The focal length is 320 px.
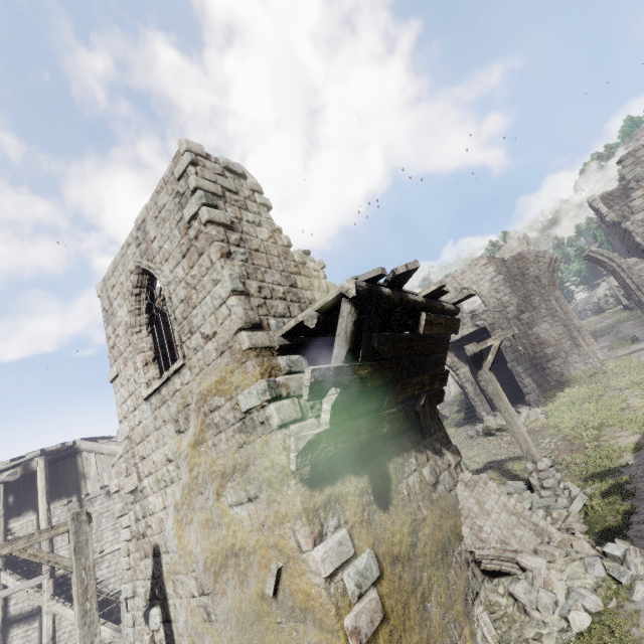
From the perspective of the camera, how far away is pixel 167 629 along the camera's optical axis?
6.74 meters

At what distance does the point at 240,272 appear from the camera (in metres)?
6.28

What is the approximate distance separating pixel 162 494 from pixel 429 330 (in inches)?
272

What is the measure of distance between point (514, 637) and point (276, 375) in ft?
20.0

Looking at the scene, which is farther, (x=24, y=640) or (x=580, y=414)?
(x=24, y=640)

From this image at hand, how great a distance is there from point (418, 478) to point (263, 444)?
12.6 ft

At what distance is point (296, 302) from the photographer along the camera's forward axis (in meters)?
7.09

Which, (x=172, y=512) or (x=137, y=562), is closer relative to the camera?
(x=172, y=512)

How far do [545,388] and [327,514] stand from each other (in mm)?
21859

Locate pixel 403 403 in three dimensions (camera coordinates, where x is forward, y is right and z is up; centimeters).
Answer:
(705, 177, -177)

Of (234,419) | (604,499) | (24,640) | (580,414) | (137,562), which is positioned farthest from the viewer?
(24,640)

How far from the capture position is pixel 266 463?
504 centimetres

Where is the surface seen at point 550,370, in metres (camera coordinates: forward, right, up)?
(22.38, 15.91, -3.39)

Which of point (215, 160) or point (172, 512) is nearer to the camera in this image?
point (172, 512)

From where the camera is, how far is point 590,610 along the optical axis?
206 inches

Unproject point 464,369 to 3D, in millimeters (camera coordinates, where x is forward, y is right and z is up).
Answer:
(22219, 9825, -3298)

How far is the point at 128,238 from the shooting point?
29.3 feet

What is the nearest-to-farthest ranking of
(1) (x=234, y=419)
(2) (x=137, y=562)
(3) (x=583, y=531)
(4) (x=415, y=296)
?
1. (1) (x=234, y=419)
2. (4) (x=415, y=296)
3. (3) (x=583, y=531)
4. (2) (x=137, y=562)

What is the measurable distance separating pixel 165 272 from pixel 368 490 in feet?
20.7

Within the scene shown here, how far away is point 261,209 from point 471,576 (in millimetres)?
9311

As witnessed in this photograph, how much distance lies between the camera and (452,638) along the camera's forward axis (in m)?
5.34

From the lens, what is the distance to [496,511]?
7.49 meters

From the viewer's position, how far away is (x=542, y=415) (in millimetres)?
16734
